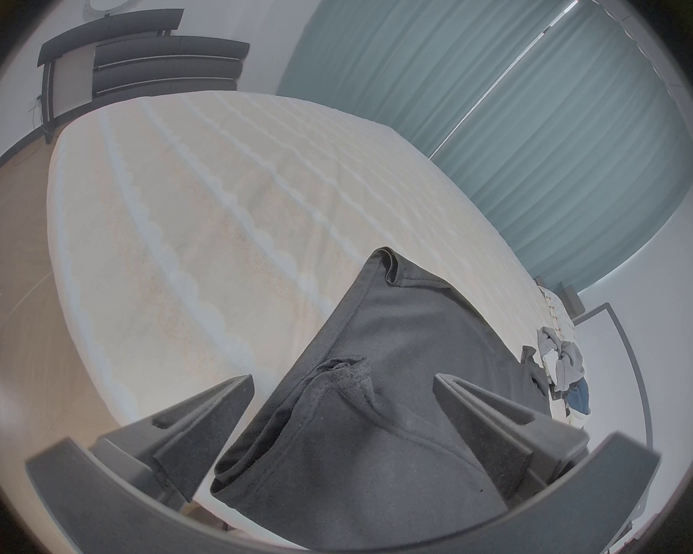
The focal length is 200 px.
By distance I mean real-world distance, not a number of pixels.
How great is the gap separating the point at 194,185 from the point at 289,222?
10.4 centimetres

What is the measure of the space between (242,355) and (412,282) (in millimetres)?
193

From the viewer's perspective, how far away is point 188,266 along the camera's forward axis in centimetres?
11.9

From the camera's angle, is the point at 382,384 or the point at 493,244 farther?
the point at 493,244

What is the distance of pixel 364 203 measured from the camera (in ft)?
0.939

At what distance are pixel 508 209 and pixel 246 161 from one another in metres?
1.663

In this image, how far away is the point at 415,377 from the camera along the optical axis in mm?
163

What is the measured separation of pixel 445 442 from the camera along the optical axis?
0.449 ft

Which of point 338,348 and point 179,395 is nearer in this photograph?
point 179,395

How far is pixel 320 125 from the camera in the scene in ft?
1.387

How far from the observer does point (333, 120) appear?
1.702 ft

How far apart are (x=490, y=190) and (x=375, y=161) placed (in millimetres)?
1263

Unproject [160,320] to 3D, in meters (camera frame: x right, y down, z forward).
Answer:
(-0.116, 0.026, 0.092)

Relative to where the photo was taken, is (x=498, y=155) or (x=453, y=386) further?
(x=498, y=155)

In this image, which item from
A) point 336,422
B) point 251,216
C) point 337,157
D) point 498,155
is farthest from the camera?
point 498,155

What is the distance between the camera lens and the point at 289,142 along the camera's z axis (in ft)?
0.956

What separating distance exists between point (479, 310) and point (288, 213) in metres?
0.338

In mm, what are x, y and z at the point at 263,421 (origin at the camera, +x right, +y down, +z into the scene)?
(-48, 84, 94)

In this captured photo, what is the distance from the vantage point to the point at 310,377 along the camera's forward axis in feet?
0.396

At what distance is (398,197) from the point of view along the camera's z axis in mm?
375

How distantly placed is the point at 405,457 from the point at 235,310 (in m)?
0.168

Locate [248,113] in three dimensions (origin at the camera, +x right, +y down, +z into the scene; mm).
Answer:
(-187, -318, 290)

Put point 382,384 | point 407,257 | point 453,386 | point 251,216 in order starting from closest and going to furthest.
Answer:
point 453,386, point 382,384, point 251,216, point 407,257
